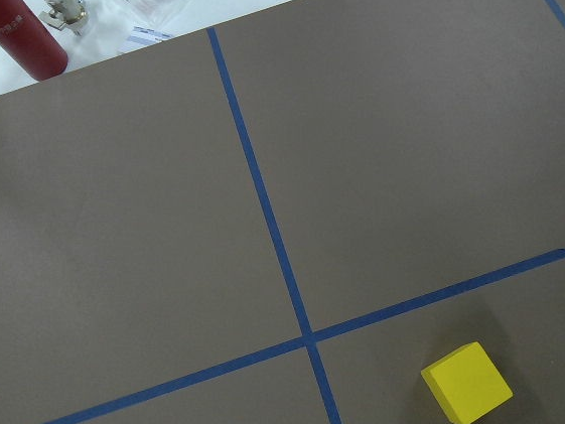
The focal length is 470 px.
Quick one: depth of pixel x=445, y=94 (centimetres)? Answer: 52.9 cm
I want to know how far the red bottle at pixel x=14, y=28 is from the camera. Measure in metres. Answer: 0.619 m
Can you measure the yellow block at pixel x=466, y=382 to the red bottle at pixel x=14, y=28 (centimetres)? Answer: 67.7 cm
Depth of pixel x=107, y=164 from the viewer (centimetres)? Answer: 54.7 cm
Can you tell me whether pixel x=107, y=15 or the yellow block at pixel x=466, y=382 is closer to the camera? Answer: the yellow block at pixel x=466, y=382
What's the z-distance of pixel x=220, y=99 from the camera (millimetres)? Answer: 559 mm
